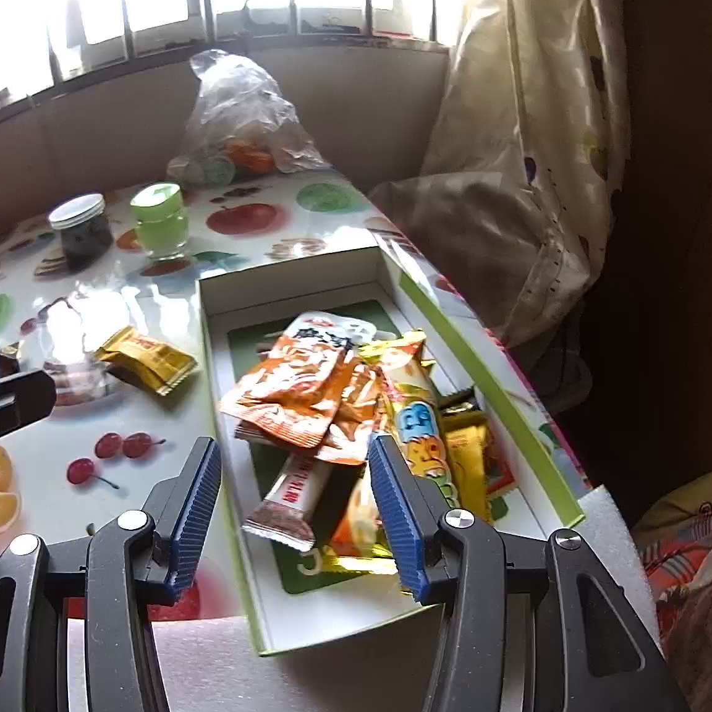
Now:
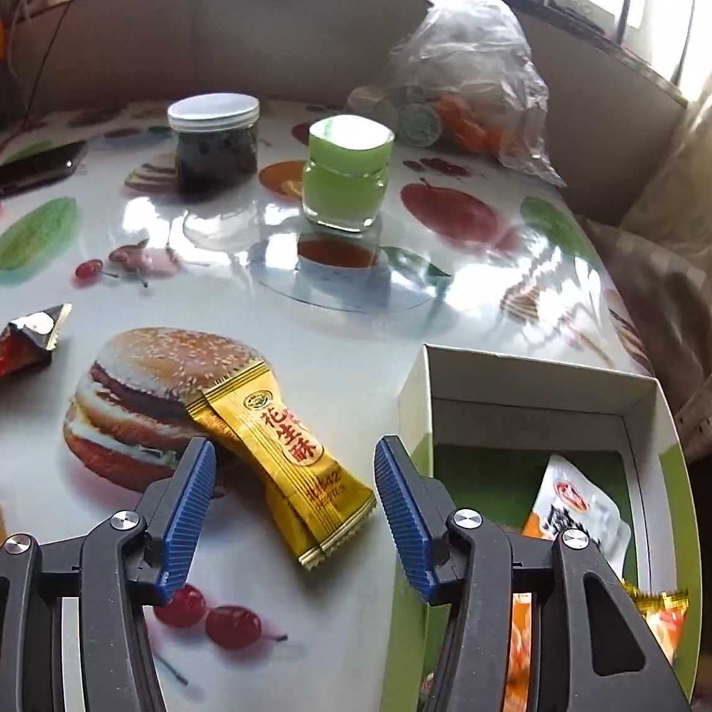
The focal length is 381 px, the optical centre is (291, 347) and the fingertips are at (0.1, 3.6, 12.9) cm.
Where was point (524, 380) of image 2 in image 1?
[279, 279]
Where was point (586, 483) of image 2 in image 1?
[338, 317]
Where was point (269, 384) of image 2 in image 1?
[133, 331]
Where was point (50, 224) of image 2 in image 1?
out of view
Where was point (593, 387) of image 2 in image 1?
[334, 267]
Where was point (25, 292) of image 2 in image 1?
out of view
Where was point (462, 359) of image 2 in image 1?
[224, 279]
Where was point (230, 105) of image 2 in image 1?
[86, 203]
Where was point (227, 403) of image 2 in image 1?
[114, 346]
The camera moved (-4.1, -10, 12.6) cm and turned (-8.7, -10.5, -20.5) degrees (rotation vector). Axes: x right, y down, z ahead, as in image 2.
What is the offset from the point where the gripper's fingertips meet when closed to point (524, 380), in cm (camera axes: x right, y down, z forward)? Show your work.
Match in image 1: (279, 279)
Lens distortion: large, but it has little effect on this depth
Corrected for the turn = (279, 279) rotated by (8.7, 10.5, 20.5) degrees = (386, 229)
Parallax in y = 229 - 380 = -151 px
Pixels from centre = 229 - 347 = -118 px
Depth = (focal length * move down - pixels from centre * move ahead) / parallax = (381 * (-10) - (-118) * 12.6) / (-151) = (-3810 - (-1486.8)) / (-151) = -2323.2 / (-151) = 15.4 cm
Right of the camera ~ 10.9 cm
Down from the camera ~ 1.6 cm
Offset = (right, down, depth) - fingertips = (10.9, 1.6, 15.4) - (0.1, 3.6, 12.9) = (10.8, -2.0, 2.5) cm
Is that point where the fingertips would close? no
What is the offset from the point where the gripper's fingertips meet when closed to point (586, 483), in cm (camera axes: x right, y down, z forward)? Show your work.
Match in image 1: (338, 317)
Lens distortion: too large to triangulate
Depth ~ 12.3 cm
Right of the camera ~ 13.1 cm
Down from the camera ~ 6.0 cm
Offset = (right, down, depth) - fingertips = (13.1, 6.0, 12.3) - (0.1, 3.6, 12.9) = (13.0, 2.4, -0.6) cm
Is that point where the fingertips would close? no
